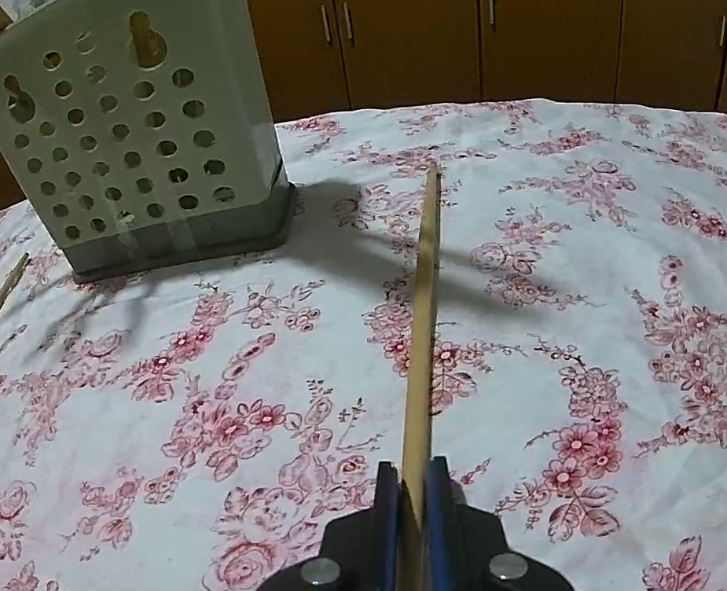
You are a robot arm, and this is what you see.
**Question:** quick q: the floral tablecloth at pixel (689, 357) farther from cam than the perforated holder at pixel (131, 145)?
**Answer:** no

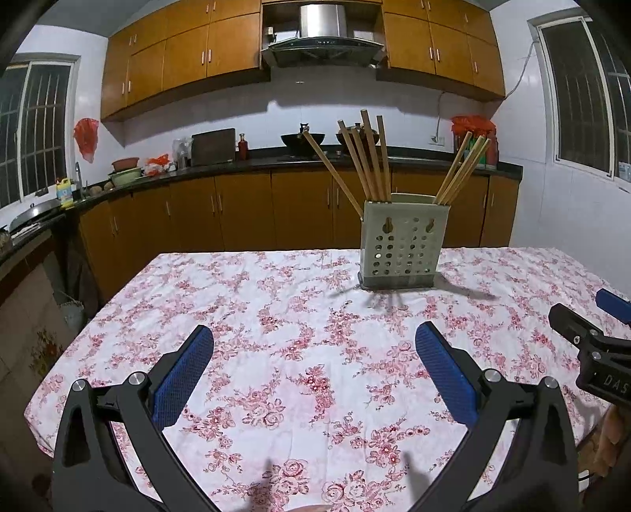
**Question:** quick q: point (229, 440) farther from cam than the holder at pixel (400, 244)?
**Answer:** no

